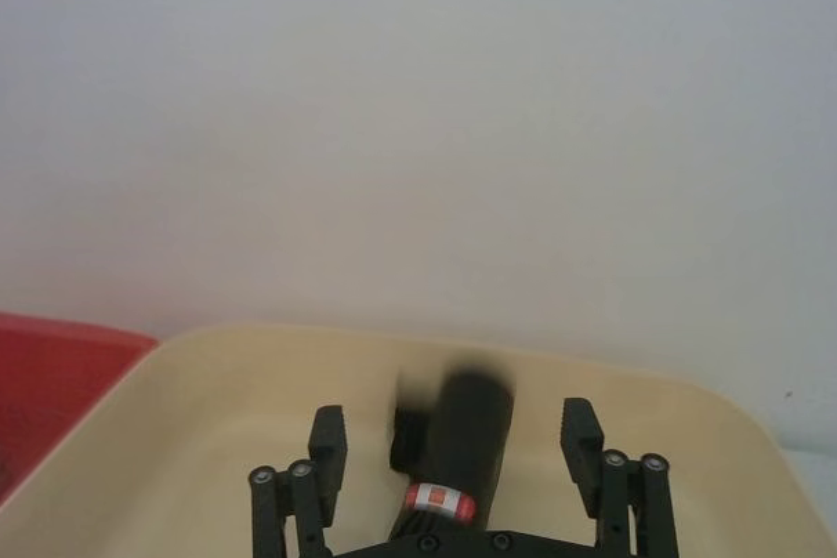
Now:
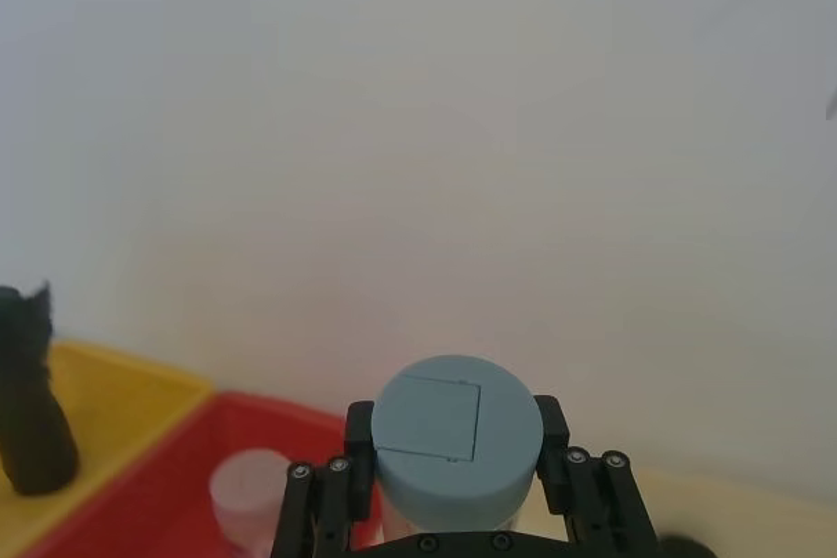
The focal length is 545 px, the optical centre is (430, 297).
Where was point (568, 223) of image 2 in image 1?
[245, 61]
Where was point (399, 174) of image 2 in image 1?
[44, 19]
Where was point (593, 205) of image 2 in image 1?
[266, 36]
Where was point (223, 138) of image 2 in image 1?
out of view
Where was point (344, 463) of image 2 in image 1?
on the gripper
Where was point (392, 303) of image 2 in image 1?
[85, 186]
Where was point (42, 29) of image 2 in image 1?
out of view
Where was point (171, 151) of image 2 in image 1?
out of view
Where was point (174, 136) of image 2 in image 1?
out of view
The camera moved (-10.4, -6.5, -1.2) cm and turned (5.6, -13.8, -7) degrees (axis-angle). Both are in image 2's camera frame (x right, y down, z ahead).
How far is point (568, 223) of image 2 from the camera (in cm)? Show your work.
Match in image 1: (245, 61)
Lens distortion: small
Without the rotation = (245, 61) rotated by (-5.6, 13.8, 7) degrees = (411, 119)
Parallax in x = 411 − 568 = -157 px
Pixels from centre = 411 − 430 = -19 px
Depth = (focal length × move right − pixels from centre × move ahead) / parallax = (545 × (-10.4) − (-19) × (-1.2)) / (-157) = (-5668 − 22.8) / (-157) = -5690.8 / (-157) = 36.2 cm
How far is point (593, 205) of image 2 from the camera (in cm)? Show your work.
Match in image 1: (266, 36)
Lens distortion: small
Without the rotation = (266, 36) rotated by (-5.6, 13.8, 7) degrees = (432, 98)
Parallax in x = 432 − 593 = -161 px
Pixels from centre = 432 − 430 = 2 px
Depth = (focal length × move right − pixels from centre × move ahead) / parallax = (545 × (-10.4) − 2 × (-1.2)) / (-161) = (-5668 − (-2.4)) / (-161) = -5665.6 / (-161) = 35.2 cm
